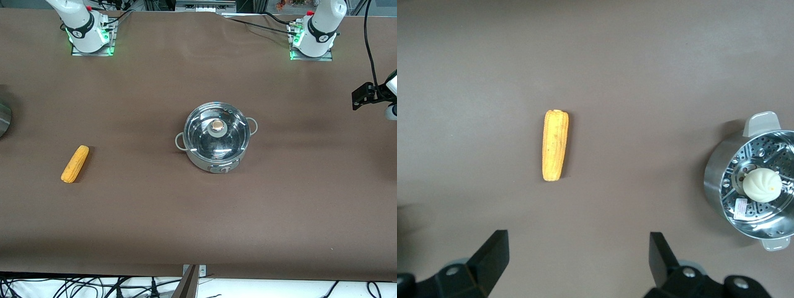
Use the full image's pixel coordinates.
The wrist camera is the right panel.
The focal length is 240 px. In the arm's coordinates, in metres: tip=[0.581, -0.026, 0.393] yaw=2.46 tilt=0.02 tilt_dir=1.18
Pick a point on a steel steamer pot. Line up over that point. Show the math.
Steel steamer pot: pixel (716, 187)
Going straight down, the gripper lands at: (589, 152)
Gap right in the image ≈ 0.271 m
Gap up in the image ≈ -0.069 m
Image right, in the arm's axes = (cos(yaw), sin(yaw)) = (cos(2.46), sin(2.46)) = (-0.777, 0.630)
Image up, in the arm's axes = (-sin(yaw), cos(yaw)) = (-0.630, -0.777)
Move = gap right × image right + gap up × image up = 0.271 × (-0.777, 0.630) + (-0.069) × (-0.630, -0.777) = (-0.167, 0.224) m
Target = tip + move = (0.581, -0.026) + (-0.167, 0.224) = (0.414, 0.198) m
Distance to move = √((-0.167)² + 0.224²) = 0.279 m
Lined up before the move (within 0.02 m)? 0.279 ≥ 0.02, so no
